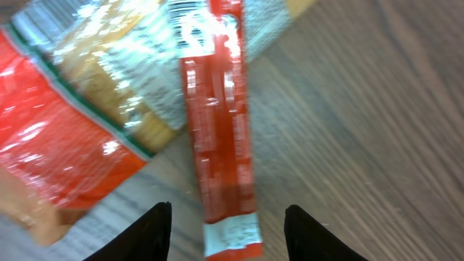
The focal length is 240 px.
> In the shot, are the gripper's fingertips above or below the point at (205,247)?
Above.
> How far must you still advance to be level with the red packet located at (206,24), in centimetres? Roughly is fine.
4
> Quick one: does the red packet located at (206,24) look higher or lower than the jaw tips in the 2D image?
Higher.
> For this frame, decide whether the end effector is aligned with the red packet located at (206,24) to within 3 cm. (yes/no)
No.
